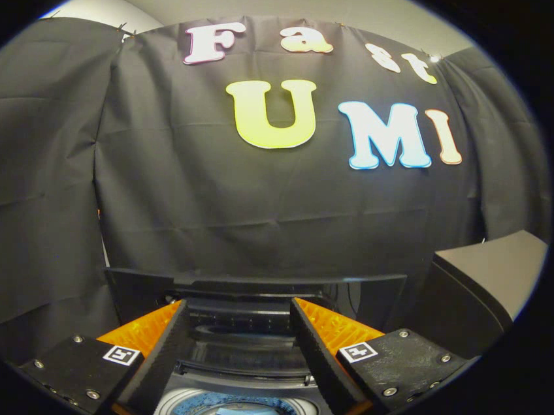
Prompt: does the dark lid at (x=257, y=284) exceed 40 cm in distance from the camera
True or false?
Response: False

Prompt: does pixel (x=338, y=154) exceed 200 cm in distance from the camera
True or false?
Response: False

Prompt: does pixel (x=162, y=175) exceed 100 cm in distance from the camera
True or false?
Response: False

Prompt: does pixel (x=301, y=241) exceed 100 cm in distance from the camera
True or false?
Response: False

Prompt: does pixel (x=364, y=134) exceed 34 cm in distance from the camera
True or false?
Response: True

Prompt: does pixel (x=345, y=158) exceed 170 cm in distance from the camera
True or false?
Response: False

